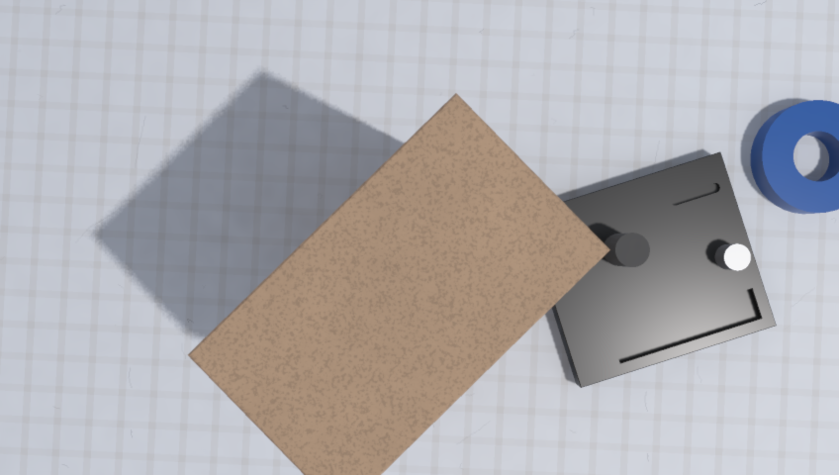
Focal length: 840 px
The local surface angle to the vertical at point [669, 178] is 90 deg.
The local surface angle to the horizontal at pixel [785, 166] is 0 deg.
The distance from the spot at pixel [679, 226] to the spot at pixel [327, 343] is 30 centimeters.
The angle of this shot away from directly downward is 1 deg.
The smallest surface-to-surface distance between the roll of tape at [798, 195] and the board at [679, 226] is 2 centimeters.
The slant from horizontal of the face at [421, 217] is 0 deg.
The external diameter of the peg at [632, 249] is 2 centimeters.
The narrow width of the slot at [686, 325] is 2 centimeters.
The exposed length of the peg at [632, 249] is 3 centimeters.
